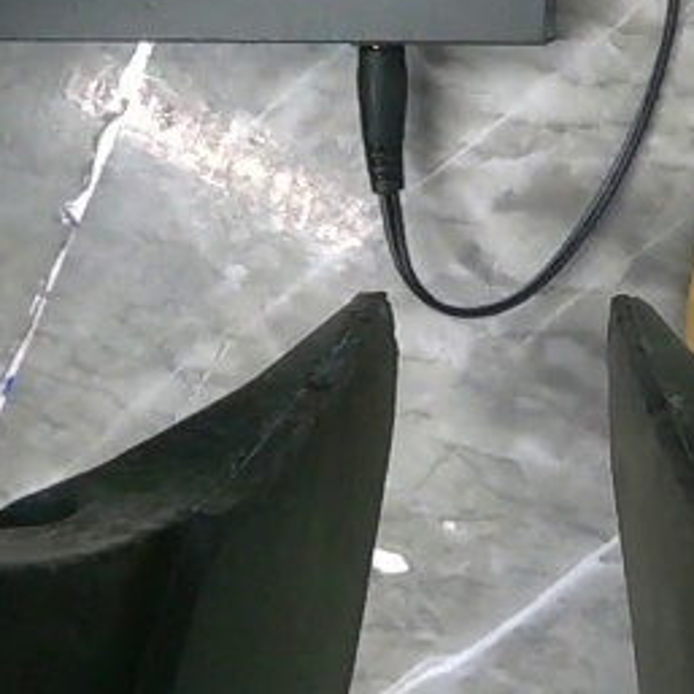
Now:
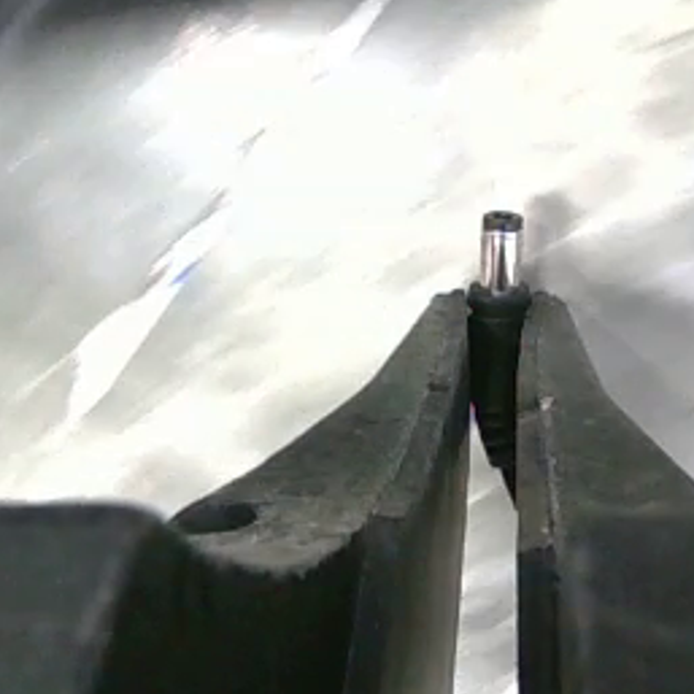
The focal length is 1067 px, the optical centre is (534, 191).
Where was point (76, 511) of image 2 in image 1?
on the gripper
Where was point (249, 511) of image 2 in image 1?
on the gripper
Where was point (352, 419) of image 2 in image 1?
on the gripper
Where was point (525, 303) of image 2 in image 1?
on the gripper
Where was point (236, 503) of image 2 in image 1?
on the gripper
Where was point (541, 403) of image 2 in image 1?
on the gripper
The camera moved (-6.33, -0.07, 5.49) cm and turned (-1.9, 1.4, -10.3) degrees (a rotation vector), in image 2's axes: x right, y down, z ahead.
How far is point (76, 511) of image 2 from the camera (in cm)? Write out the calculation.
Match in image 1: it moves with the camera, so can't triangulate
Depth by eye ~ 3.5 cm
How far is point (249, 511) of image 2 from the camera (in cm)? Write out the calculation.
Match in image 1: it moves with the camera, so can't triangulate
Depth by eye ~ 7.5 cm
